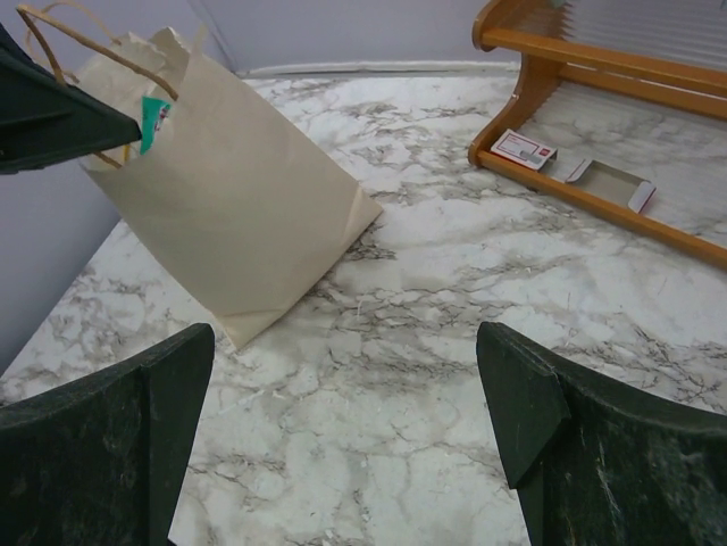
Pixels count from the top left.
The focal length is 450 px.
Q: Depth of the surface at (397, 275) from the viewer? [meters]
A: 0.527m.
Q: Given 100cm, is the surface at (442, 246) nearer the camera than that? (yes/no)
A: Yes.
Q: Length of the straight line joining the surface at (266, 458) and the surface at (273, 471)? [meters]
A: 0.016m.
